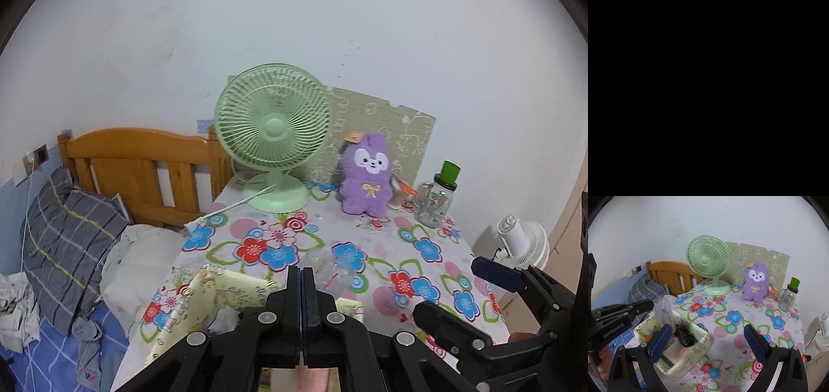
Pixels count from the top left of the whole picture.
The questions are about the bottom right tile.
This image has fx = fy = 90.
Which is more close to camera, the cream fabric box at (x=693, y=356) or the green desk fan at (x=708, y=264)? Answer in a sentence.
Answer:
The cream fabric box is the nearer one.
How far does the camera sit from the flowered tablecloth at (x=738, y=316)? Answer in a sentence.
Answer:
It's 39.1 cm away.
Work out how far the purple plush at (x=755, y=285) is from the camera's viewpoint. Tell me briefly.
Answer:
Approximately 43.3 cm.
Which is more close to camera, the surface at (x=714, y=296) or the surface at (x=736, y=372)? Tell me briefly.
Answer:
The surface at (x=736, y=372), by the look of it.
